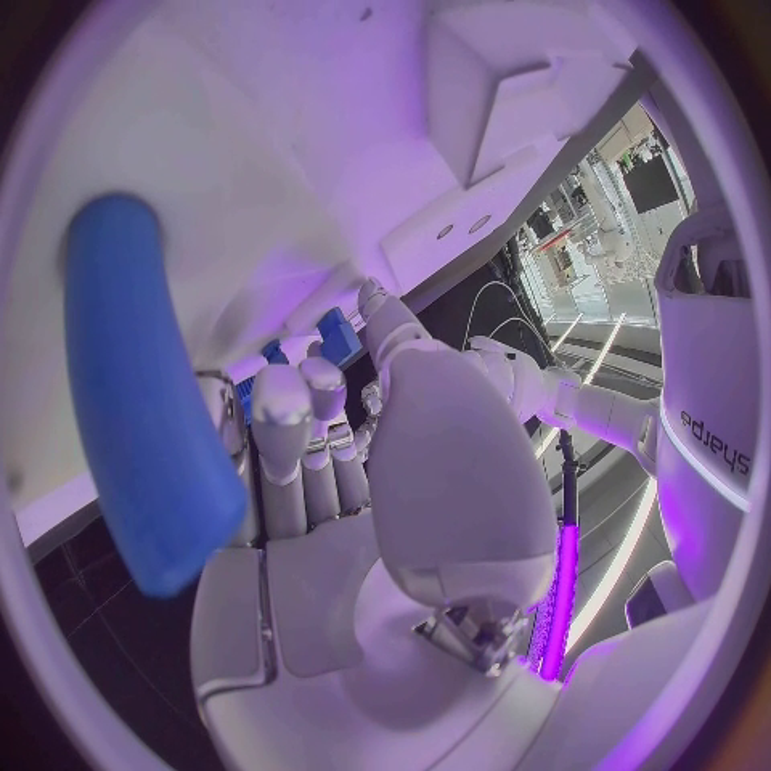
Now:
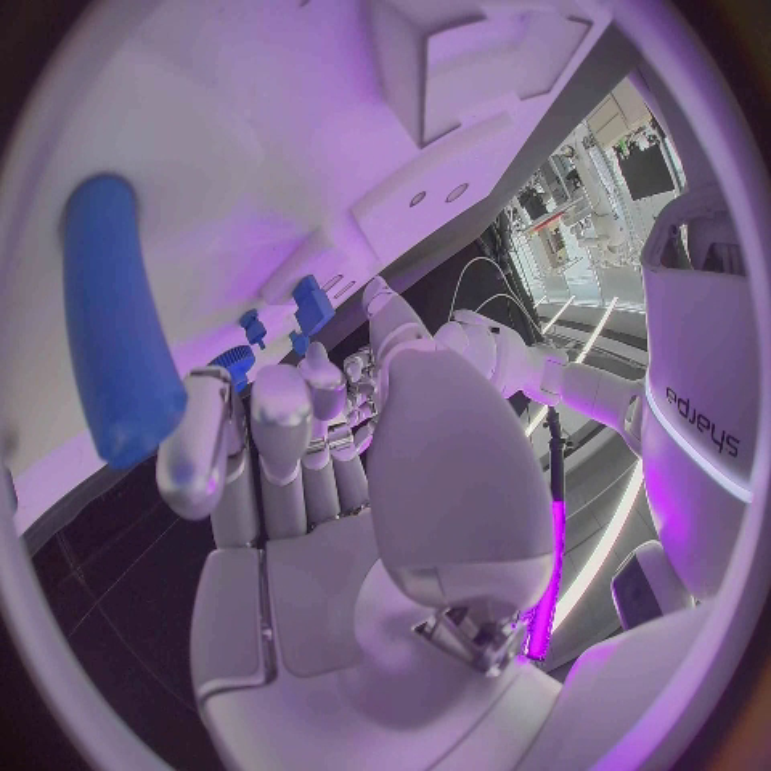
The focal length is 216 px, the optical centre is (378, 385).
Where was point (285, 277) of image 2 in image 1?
[311, 309]
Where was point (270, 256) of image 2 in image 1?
[298, 288]
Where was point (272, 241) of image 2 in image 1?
[301, 274]
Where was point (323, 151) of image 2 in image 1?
[362, 184]
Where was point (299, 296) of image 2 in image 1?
[325, 328]
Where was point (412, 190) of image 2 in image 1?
[440, 223]
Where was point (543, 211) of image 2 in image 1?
[550, 229]
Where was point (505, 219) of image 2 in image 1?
[515, 241]
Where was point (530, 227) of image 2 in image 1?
[537, 246]
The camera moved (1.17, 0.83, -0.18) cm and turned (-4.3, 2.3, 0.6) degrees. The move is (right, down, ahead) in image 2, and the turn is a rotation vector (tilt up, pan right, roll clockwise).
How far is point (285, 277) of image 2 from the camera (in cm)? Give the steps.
In image 1: (311, 309)
Lens distortion: too large to triangulate
Depth ≈ 11.5 cm
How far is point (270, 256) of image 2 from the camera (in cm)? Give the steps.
In image 1: (298, 288)
Lens distortion: too large to triangulate
Depth ≈ 9.7 cm
